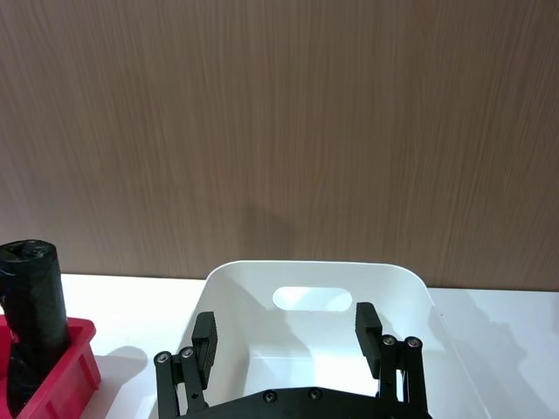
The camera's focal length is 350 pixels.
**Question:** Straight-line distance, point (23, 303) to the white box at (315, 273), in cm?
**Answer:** 24.5 centimeters

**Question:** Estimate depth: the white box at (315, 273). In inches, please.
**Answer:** 13.0 inches

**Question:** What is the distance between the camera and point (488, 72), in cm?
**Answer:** 34.0 centimeters

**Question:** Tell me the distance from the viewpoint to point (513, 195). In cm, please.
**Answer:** 39.7 centimeters

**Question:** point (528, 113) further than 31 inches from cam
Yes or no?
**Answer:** No

